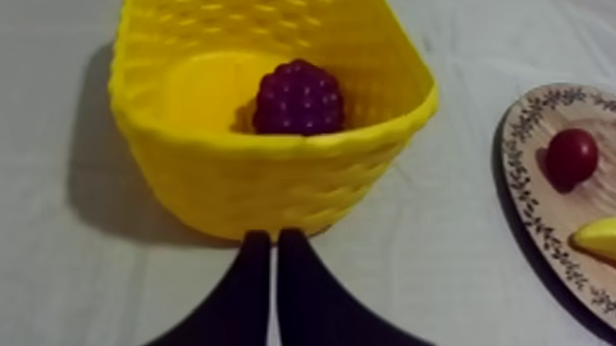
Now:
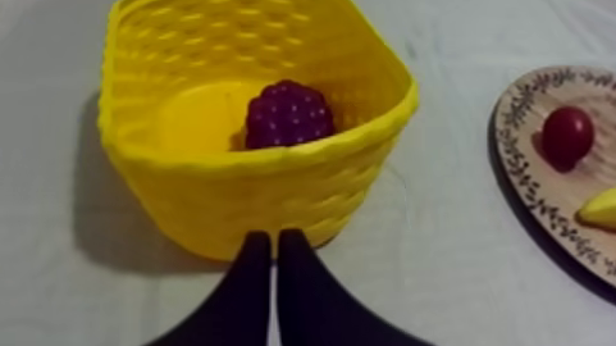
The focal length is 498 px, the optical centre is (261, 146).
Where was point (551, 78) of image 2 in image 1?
[562, 96]
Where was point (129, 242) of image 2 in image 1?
[123, 206]
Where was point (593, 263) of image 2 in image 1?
[580, 289]
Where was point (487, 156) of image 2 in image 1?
[490, 165]
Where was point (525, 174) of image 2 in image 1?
[525, 190]
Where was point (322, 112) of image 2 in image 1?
[333, 98]
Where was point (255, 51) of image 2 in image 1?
[272, 25]
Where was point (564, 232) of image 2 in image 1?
[556, 254]
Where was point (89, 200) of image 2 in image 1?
[85, 157]
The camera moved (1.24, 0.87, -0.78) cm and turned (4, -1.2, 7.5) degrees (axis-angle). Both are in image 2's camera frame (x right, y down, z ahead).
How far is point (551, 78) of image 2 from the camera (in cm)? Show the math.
In image 1: (562, 96)
Lens distortion: too large to triangulate
Depth: about 47.4 cm
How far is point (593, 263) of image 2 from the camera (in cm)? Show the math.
In image 1: (580, 289)
Lens distortion: too large to triangulate
Depth: about 30.0 cm
